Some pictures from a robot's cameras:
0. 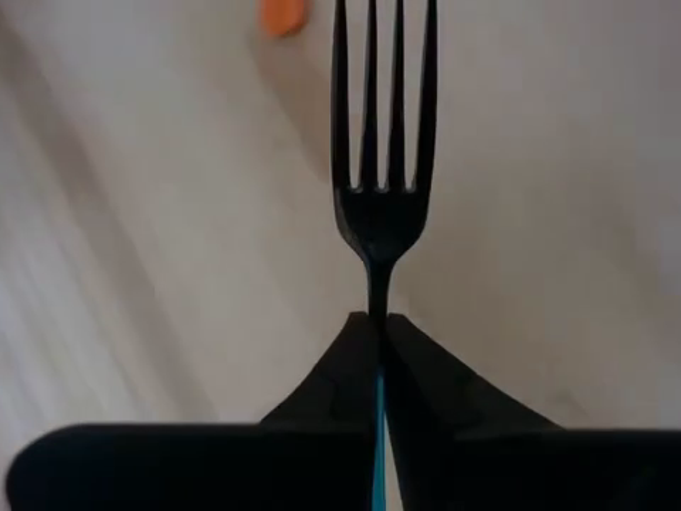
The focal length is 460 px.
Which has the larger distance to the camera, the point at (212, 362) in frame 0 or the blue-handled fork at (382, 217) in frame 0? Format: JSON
{"answer": "point at (212, 362) in frame 0"}
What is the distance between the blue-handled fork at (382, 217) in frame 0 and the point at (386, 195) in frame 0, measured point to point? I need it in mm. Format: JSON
{"answer_mm": 5}
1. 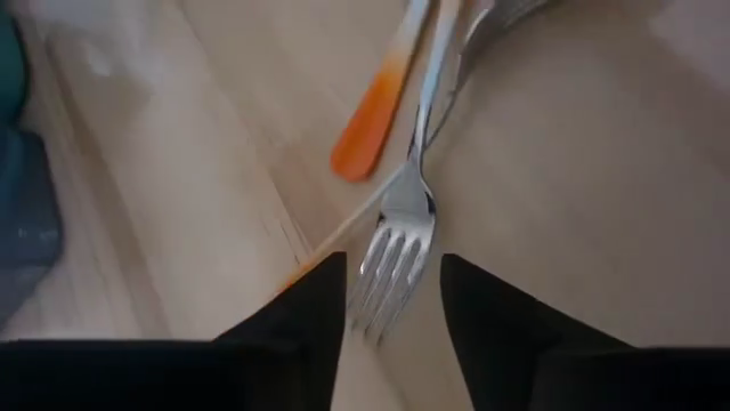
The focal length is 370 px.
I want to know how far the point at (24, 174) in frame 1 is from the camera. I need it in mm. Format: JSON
{"answer_mm": 286}
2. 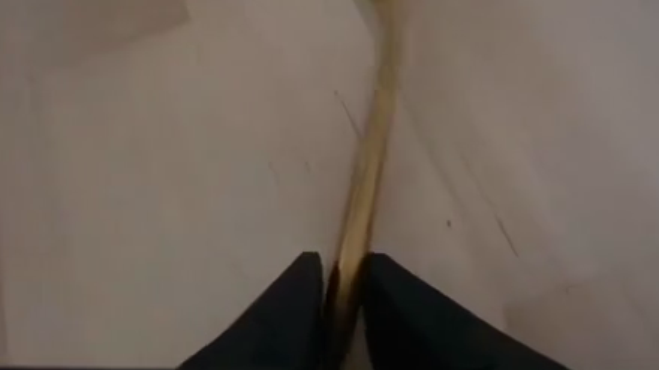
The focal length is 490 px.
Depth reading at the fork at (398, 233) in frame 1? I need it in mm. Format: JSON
{"answer_mm": 138}
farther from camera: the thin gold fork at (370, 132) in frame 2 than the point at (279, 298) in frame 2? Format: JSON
{"answer": true}
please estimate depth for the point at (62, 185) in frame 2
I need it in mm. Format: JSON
{"answer_mm": 109}
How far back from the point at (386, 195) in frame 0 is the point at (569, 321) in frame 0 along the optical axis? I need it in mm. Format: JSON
{"answer_mm": 52}
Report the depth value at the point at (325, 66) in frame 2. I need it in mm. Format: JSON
{"answer_mm": 115}
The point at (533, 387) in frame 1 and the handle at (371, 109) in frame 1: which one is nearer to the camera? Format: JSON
{"answer": "point at (533, 387) in frame 1"}
